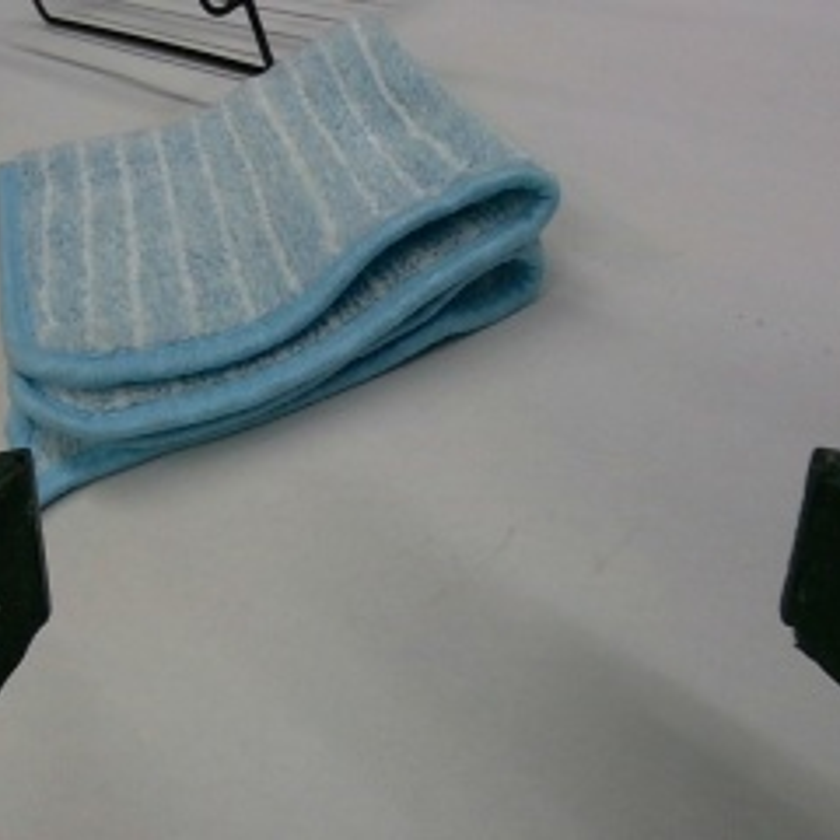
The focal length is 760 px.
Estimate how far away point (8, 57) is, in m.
0.407
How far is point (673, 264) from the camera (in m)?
0.197
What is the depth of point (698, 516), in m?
0.152
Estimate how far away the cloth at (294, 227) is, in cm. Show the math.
Physical span ≈ 14.0 cm
Edge pixels: (4, 344), (504, 143)
Span in the image = √((504 - 4)² + (344 - 143)²) = 539 px
Distance from the camera = focal length · physical span / span in the image = 760 · 14.0 / 539 = 19.7 cm
